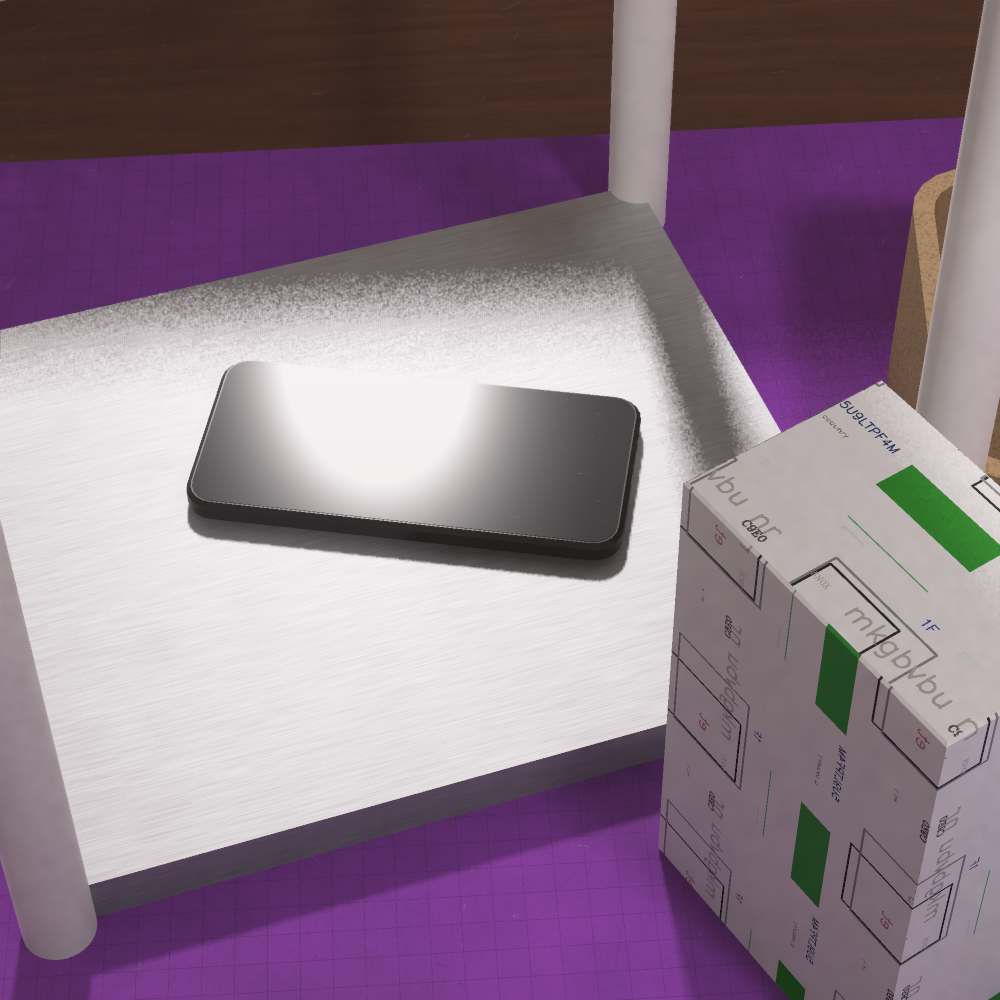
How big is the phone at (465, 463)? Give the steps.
Physical span ≈ 14.1 cm
Endpoints: (203, 435), (631, 481)
Apparent span = √((631 − 203)² + (481 − 435)²) = 430 px
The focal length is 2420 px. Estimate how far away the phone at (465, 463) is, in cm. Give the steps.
Depth = focal length × physical span ÷ apparent span = 2420 × 14.1 ÷ 430 = 79.4 cm
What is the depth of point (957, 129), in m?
0.933
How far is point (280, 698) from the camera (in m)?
0.728
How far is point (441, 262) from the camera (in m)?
0.859
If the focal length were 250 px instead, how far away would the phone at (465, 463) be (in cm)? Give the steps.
Depth = focal length × physical span ÷ apparent span = 250 × 14.1 ÷ 430 = 8.2 cm
